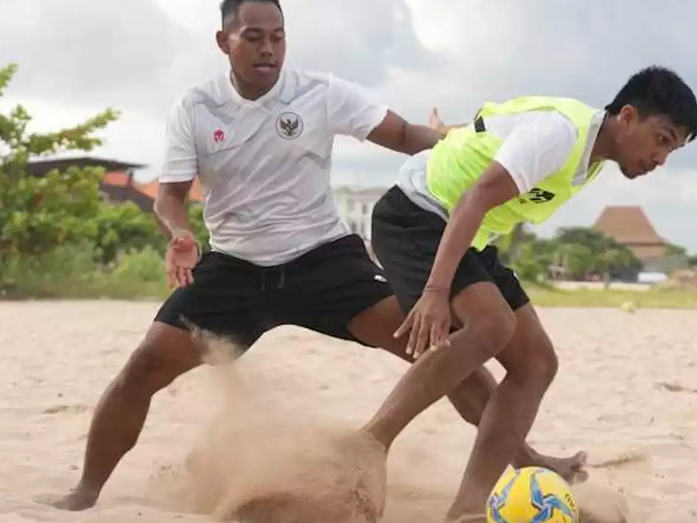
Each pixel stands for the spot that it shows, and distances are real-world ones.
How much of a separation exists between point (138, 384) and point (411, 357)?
94 centimetres

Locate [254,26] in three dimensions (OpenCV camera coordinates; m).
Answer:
(-0.32, -0.79, 3.86)

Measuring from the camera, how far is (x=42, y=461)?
16.4 ft

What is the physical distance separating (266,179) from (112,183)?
166 ft

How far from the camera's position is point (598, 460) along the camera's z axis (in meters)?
5.20

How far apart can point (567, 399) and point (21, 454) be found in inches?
141

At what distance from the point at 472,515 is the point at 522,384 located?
47cm

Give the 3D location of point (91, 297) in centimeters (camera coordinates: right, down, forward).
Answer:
(-525, 73, 2340)

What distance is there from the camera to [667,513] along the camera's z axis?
410 cm

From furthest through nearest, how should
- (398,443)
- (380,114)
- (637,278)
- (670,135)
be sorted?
(637,278) > (398,443) > (380,114) > (670,135)

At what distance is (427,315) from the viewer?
3.36m

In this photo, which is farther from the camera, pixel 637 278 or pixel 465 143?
pixel 637 278

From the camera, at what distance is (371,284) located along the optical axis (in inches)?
154

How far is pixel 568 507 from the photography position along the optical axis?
10.8ft

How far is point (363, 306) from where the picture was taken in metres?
3.88

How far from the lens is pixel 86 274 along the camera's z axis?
78.7ft

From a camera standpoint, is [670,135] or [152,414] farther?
[152,414]

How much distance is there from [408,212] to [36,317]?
12.2 meters

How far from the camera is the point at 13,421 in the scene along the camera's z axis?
241 inches

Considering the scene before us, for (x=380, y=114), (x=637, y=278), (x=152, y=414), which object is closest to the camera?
(x=380, y=114)

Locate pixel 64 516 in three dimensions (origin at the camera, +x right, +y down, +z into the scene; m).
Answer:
(-0.91, 0.82, 3.66)

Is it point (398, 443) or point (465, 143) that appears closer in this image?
point (465, 143)

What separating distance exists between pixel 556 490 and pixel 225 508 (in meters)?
1.06
